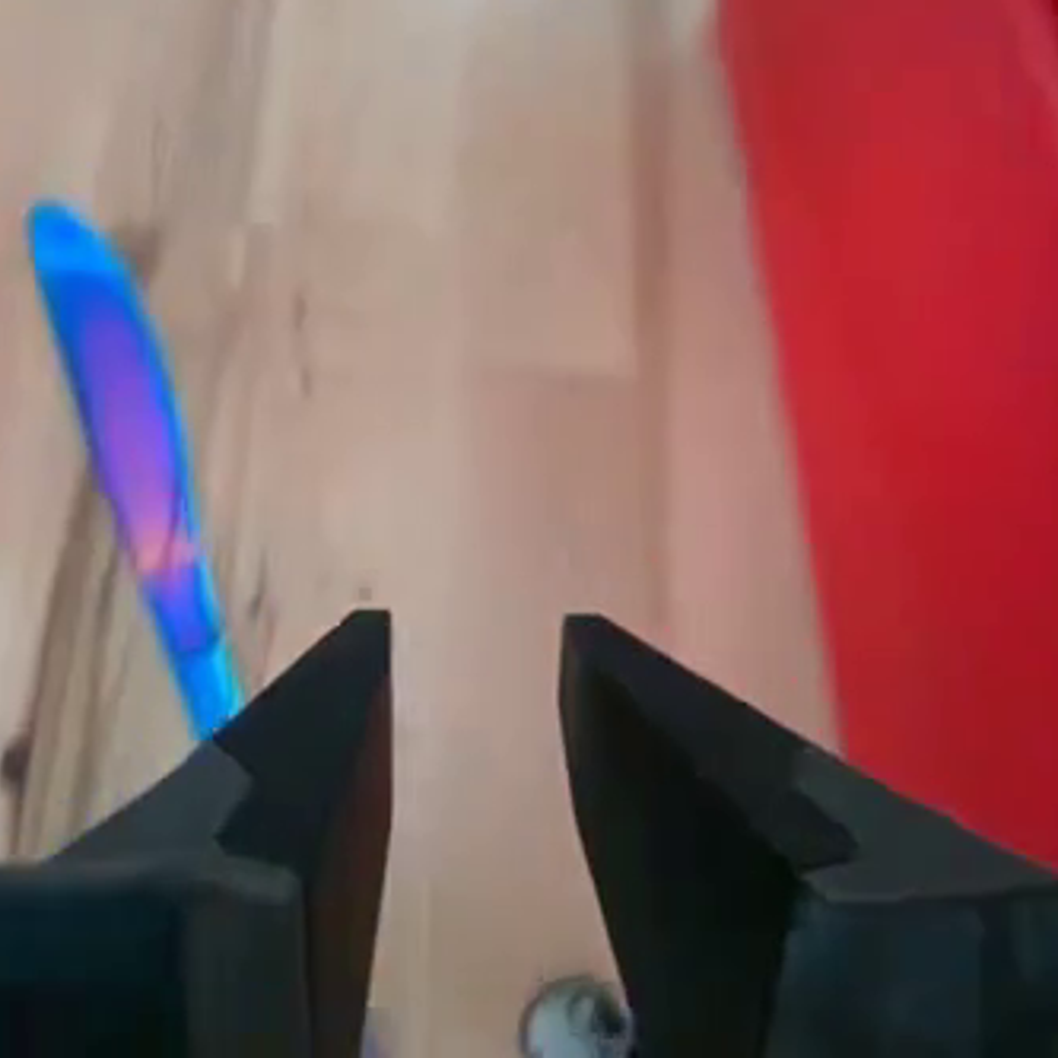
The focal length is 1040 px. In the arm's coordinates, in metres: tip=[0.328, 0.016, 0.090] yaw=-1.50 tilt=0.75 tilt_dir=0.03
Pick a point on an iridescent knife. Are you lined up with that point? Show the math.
Iridescent knife: at (106, 338)
Where the gripper would land if lowered vertically: (415, 771)
Error right in the picture: about -0.069 m
Error up in the picture: about 0.091 m
Picture right, in the arm's axes = (cos(yaw), sin(yaw)) = (cos(-1.50), sin(-1.50)) = (0.071, -0.997)
Picture up, in the arm's axes = (-sin(yaw), cos(yaw)) = (0.997, 0.071)
Move = error right * picture right + error up * picture up = -0.069 * (0.071, -0.997) + 0.091 * (0.997, 0.071) = (0.086, 0.075) m
New position = tip + move = (0.328, 0.016) + (0.086, 0.075) = (0.414, 0.091) m
Distance to move = sqrt(0.086^2 + 0.075^2) = 0.114 m
Lined up (within 0.02 m)? 0.114 >= 0.02, so no
